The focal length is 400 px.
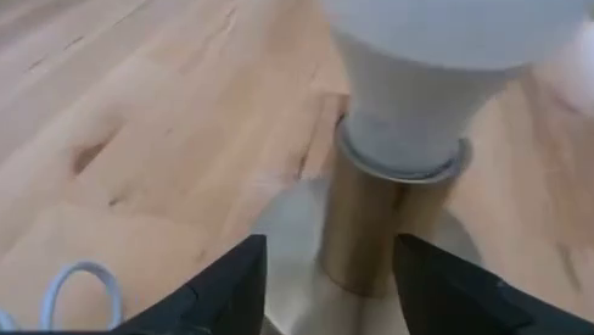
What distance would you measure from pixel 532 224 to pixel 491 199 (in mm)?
26

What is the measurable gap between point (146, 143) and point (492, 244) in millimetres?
219

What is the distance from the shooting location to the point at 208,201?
0.226m

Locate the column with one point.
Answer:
(374, 227)

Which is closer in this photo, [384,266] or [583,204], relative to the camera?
[384,266]

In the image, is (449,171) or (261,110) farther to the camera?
(261,110)

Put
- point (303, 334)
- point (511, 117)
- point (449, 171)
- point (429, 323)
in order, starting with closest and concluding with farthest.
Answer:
point (429, 323) < point (449, 171) < point (303, 334) < point (511, 117)

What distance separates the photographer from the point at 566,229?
0.731ft

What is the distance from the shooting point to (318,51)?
14.00 inches

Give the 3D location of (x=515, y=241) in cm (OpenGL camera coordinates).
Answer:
(11.9, -4.1, -21.4)

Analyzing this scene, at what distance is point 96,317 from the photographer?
0.166 m

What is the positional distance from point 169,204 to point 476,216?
17.5 cm

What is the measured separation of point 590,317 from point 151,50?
35.3cm

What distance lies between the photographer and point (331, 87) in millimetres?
314

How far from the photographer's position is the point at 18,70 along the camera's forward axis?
31.2 centimetres

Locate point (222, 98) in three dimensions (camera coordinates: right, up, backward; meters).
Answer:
(-0.056, 0.052, -0.300)

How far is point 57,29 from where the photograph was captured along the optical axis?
0.357m

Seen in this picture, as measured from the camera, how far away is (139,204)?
22.0 cm
